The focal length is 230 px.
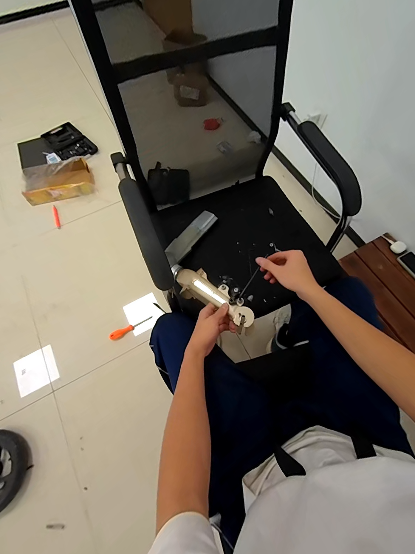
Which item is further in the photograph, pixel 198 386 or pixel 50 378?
pixel 50 378

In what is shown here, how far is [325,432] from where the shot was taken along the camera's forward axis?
1.423 ft

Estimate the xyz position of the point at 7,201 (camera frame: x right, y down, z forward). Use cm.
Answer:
(-118.2, -44.7, 136.7)

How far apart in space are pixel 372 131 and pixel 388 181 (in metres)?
0.207

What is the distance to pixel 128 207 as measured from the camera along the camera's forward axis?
521 millimetres

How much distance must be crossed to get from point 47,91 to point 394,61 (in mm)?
2075

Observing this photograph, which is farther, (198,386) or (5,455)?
(5,455)

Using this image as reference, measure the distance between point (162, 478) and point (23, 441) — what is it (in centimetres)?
96.5

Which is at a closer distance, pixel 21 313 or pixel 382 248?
pixel 382 248

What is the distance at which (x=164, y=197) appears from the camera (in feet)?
4.336

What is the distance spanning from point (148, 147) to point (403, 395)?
160.6 centimetres

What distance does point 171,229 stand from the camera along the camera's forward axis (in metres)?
0.824

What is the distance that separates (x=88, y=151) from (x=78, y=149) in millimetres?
69

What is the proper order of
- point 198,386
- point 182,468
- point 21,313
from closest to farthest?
point 182,468 → point 198,386 → point 21,313

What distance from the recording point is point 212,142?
1.568m

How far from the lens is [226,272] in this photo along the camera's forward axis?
700 millimetres

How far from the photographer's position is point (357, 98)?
817 millimetres

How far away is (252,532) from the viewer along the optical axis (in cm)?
24.6

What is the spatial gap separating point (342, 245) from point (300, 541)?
1295mm

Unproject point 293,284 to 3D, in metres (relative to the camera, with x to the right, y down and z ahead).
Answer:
(0.172, 0.016, 0.466)

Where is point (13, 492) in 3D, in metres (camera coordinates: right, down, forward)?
(-0.688, 0.765, 0.824)

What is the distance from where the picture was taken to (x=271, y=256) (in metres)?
0.516

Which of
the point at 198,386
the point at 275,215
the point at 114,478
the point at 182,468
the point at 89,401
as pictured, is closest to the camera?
the point at 182,468
